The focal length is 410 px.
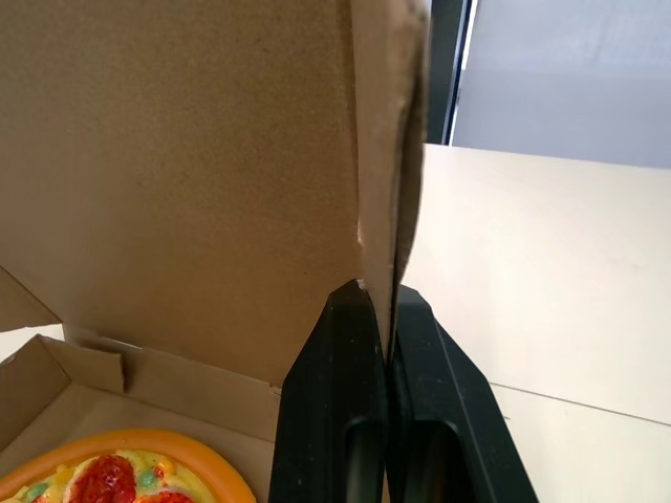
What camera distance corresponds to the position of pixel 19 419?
0.24m

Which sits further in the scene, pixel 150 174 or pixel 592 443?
pixel 592 443

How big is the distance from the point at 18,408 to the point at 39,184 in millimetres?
171

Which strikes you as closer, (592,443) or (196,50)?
(196,50)

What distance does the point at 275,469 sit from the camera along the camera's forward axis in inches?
2.20

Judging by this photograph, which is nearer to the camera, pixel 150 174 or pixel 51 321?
pixel 150 174

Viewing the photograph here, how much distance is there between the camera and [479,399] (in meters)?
0.06

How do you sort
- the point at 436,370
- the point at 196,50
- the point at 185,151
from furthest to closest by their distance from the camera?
the point at 185,151
the point at 196,50
the point at 436,370

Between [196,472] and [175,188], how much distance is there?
0.15 meters

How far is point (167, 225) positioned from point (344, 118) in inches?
3.15

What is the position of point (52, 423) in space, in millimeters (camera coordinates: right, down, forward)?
(-172, 103, 244)

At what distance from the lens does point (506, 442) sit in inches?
2.30

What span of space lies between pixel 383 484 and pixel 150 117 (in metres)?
0.10

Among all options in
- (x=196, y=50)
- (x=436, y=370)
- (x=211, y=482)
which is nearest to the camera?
(x=436, y=370)

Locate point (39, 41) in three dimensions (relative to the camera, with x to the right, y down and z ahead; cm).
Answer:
(-7.3, -5.2, 9.9)

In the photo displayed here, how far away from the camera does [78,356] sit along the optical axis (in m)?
0.24

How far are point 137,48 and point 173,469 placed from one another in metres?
0.20

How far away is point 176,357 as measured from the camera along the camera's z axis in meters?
0.23

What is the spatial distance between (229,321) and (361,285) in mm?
95

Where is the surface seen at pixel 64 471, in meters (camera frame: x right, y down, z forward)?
(-0.137, 0.110, 0.204)

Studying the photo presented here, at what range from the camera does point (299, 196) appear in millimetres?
106

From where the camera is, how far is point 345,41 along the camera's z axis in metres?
0.07

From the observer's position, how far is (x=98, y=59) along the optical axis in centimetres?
9.7
